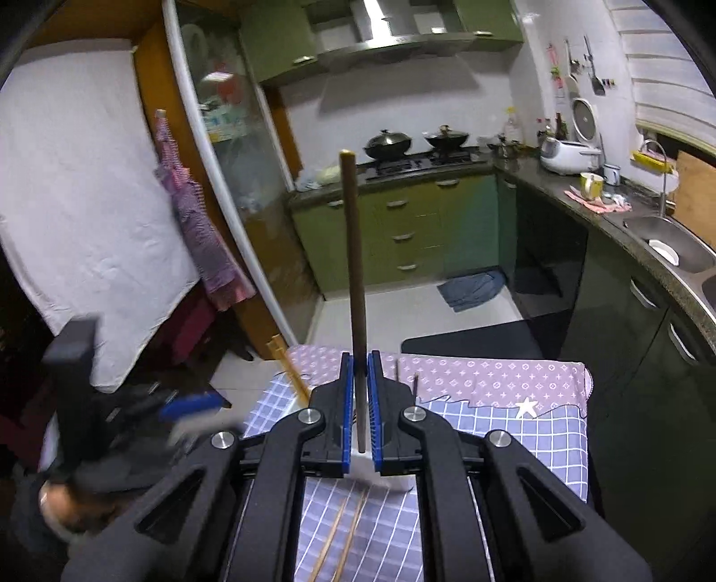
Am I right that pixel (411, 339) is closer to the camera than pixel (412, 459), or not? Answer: No
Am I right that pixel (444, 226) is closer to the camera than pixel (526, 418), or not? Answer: No
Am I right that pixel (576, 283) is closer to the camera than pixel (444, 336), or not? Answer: Yes
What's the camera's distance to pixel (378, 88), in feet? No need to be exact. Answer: 5
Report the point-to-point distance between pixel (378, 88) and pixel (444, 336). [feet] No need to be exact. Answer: 6
